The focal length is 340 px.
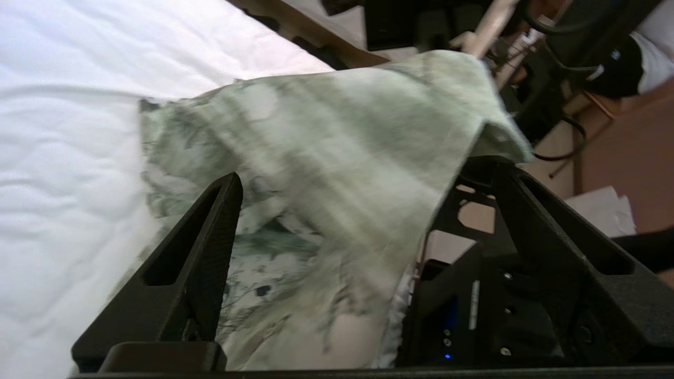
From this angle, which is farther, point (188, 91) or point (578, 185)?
point (578, 185)

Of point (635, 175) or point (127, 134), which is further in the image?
point (635, 175)

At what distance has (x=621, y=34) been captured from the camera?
0.349 metres

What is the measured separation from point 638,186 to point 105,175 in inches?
65.40

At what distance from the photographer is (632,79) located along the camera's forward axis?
1212mm

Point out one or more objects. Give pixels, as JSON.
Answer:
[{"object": "fabric", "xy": [326, 137]}]

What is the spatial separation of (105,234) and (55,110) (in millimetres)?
186

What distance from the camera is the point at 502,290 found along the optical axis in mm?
241

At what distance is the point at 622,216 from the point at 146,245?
1.560m

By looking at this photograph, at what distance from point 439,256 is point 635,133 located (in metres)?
1.374

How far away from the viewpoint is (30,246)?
1.208 feet

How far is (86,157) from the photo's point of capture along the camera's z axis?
0.433 metres

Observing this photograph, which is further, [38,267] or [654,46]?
[654,46]

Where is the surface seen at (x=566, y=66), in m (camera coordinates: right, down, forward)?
(0.263, -0.146, 0.387)

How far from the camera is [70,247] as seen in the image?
387mm

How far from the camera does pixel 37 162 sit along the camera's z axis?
0.406 m

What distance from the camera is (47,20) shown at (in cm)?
47.2

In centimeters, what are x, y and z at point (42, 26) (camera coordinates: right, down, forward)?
(-40.8, -23.3, 47.3)
